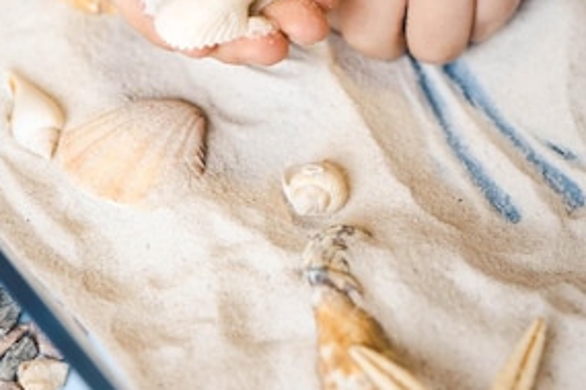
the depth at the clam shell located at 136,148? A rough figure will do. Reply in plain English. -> It's 47 cm away.
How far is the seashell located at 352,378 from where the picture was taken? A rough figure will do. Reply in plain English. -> Close to 42 cm.
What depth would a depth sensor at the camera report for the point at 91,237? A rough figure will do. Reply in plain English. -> Around 46 cm.
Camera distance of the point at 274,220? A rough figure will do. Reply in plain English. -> Looks like 46 cm.
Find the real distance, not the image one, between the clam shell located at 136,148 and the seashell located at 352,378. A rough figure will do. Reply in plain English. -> Somewhere around 9 cm.
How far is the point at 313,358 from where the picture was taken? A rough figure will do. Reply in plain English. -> It's about 43 cm away.
